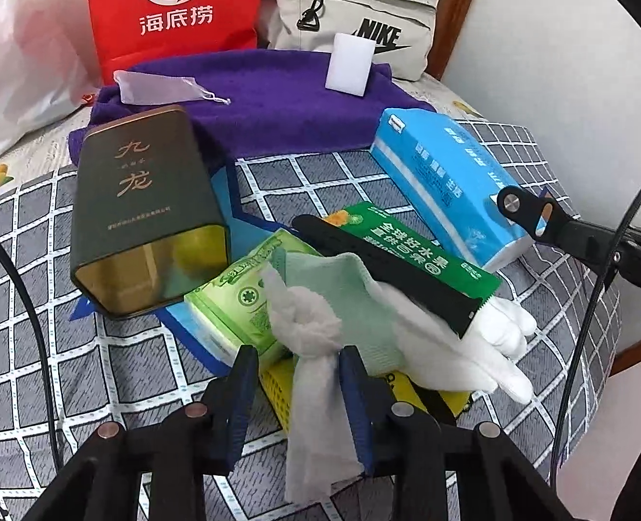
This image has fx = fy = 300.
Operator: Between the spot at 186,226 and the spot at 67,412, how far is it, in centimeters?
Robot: Straight line: 13 cm.
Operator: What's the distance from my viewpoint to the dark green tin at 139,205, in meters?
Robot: Looks like 0.12 m.
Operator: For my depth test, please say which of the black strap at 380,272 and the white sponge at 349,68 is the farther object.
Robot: The farther one is the white sponge.
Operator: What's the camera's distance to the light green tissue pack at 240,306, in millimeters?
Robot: Approximately 132 mm.
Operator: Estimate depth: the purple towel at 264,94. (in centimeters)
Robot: The purple towel at 264,94 sits about 30 cm away.
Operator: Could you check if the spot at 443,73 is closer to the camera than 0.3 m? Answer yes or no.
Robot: no
